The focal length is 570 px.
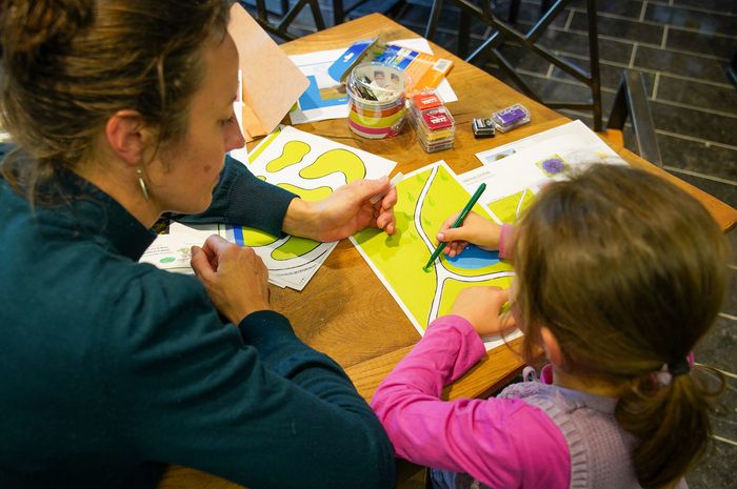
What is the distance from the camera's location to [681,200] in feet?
2.25

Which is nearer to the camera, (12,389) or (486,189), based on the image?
(12,389)

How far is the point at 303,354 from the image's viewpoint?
84 centimetres

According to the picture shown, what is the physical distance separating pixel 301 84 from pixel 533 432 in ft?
2.83

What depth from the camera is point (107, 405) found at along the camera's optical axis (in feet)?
1.98

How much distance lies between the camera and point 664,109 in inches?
107

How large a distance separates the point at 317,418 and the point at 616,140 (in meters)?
1.26

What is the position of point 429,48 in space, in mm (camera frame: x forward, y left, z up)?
(1473, -155, 503)

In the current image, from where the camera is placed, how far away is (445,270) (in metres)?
1.02

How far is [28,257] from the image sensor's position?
63cm

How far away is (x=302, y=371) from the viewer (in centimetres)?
83

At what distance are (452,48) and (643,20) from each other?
112cm

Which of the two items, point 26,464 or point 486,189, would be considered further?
point 486,189

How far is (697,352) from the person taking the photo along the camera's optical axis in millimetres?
1942

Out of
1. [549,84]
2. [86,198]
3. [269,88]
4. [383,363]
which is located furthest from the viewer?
[549,84]

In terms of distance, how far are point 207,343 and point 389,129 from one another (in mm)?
727

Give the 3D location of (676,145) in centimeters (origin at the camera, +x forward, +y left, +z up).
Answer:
(257, -138, 44)

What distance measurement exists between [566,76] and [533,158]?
6.17 ft

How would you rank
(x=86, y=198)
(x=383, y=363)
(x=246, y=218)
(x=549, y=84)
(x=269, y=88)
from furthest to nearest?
(x=549, y=84), (x=269, y=88), (x=246, y=218), (x=383, y=363), (x=86, y=198)

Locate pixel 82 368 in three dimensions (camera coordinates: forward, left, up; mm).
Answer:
(588, 293, -127)

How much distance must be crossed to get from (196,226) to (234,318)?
0.84 feet

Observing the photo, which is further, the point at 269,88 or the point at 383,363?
the point at 269,88

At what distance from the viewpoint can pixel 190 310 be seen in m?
0.67
